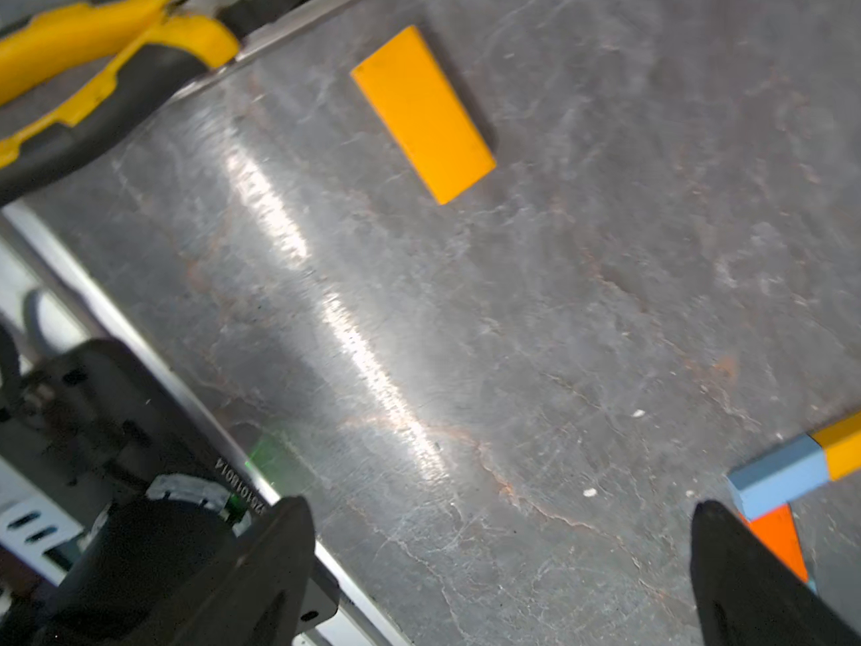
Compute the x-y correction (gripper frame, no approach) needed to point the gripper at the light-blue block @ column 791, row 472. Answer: Right by 19.0 centimeters and down by 14.9 centimeters.
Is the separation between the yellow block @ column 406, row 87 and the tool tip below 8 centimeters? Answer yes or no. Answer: No.
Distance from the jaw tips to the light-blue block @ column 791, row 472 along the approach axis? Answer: Roughly 13.9 centimeters.
